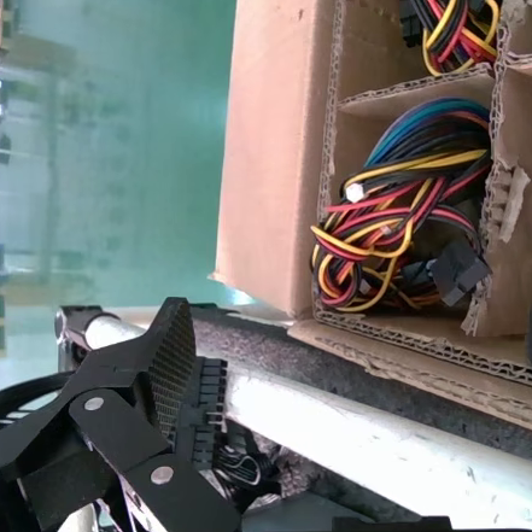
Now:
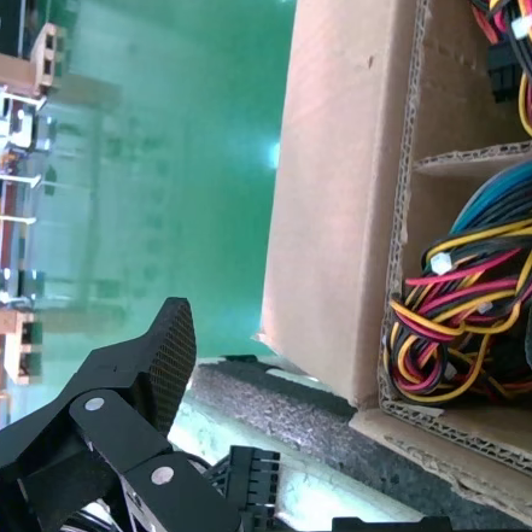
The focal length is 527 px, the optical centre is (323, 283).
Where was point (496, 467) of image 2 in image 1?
[401, 350]
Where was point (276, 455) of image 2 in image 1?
[224, 363]
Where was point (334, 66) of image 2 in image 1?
[272, 18]
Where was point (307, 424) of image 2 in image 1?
[258, 352]
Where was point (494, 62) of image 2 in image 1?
[404, 11]
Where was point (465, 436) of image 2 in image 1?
[379, 331]
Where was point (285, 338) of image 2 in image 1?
[235, 270]
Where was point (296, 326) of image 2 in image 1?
[243, 258]
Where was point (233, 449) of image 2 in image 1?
hidden
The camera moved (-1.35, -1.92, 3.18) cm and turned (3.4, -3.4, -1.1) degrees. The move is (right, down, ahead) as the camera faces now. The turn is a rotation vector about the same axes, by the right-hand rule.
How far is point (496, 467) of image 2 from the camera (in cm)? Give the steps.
Match in image 1: (401, 350)
Lens distortion: small
Without the rotation = (401, 350) rotated by (-3.4, 3.4, 1.1) degrees = (433, 385)
Shift in y = 385 - 467 = -82 px
Pixels from centre = 385 - 283 = 102 px
Depth = (focal length × move down - pixels from centre × move ahead) / shift = (527 × (-1.92) - 102 × 3.18) / (-82) = (-1011.84 - 324.36) / (-82) = -1336.2 / (-82) = 16.3 cm
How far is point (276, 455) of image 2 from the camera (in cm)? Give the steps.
Match in image 1: (224, 363)
Lens distortion: small
Without the rotation = (224, 363) rotated by (-3.4, 3.4, 1.1) degrees = (253, 393)
Shift in y = 393 - 455 = -62 px
Pixels from centre = 393 - 283 = 110 px
Depth = (focal length × move down - pixels from centre × move ahead) / shift = (527 × (-1.92) - 110 × 3.18) / (-62) = (-1011.84 - 349.8) / (-62) = -1361.64 / (-62) = 22.0 cm
